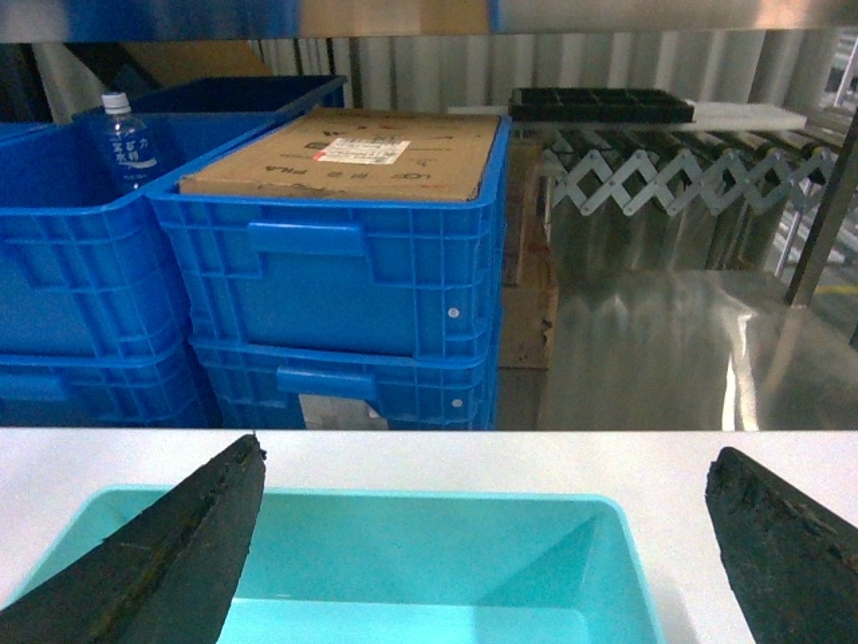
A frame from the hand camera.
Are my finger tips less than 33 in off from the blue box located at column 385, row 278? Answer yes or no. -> yes
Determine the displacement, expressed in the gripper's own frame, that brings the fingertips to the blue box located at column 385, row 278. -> left by 2.5 in, down by 5.2 in, forward by 14.9 in
